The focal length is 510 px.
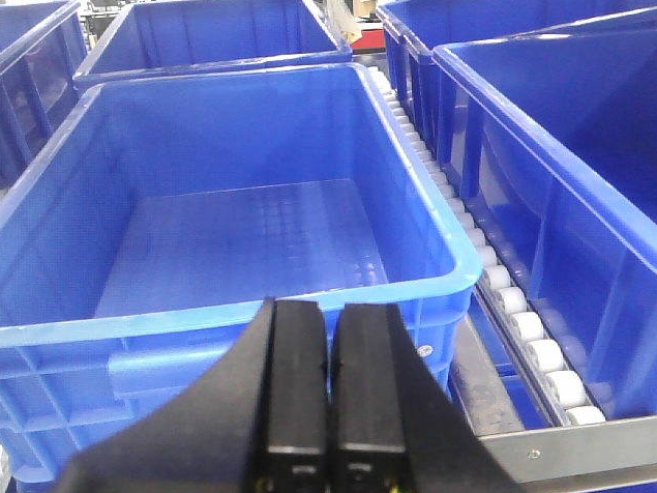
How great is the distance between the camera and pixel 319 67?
0.606 metres

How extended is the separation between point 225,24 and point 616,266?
2.979 ft

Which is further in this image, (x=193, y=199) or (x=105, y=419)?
(x=193, y=199)

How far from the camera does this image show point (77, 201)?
1.559 ft

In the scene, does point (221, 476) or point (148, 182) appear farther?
point (148, 182)

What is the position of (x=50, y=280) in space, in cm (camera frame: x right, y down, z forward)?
(-22.6, 2.7, 41.3)

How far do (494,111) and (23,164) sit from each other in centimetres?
64.1

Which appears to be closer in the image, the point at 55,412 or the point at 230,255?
the point at 55,412

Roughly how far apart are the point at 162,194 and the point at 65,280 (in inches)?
9.82

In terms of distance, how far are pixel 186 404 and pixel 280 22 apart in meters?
1.062

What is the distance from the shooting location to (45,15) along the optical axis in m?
0.983

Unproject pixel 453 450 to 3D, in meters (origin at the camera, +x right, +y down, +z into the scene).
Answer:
(0.018, 0.030, 0.077)

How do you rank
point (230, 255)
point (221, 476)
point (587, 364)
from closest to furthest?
point (221, 476)
point (587, 364)
point (230, 255)

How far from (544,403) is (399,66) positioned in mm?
614

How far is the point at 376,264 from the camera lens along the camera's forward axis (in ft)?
1.780

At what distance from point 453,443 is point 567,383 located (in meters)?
0.402

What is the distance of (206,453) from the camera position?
6.7 cm

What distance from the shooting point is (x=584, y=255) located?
0.390 m

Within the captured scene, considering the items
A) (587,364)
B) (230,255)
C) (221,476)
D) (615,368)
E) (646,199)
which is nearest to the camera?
(221,476)

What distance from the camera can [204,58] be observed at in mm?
1046

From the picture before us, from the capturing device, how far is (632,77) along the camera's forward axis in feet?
2.327

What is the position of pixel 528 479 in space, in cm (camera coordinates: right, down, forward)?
(15.2, 17.7, 40.5)

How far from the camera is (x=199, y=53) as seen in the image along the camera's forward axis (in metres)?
1.045
